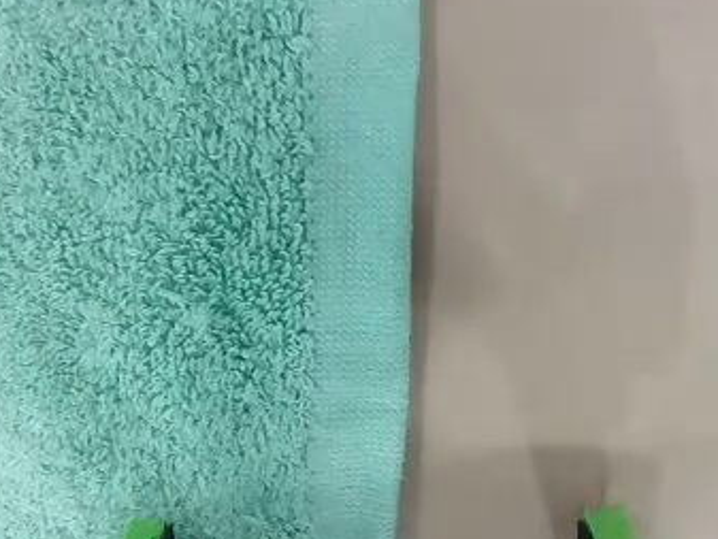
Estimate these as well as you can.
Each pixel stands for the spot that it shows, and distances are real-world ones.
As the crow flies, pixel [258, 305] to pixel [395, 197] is 3.1 cm.
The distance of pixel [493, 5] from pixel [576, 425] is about 7.6 cm.
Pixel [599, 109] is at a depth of 12.1 cm.
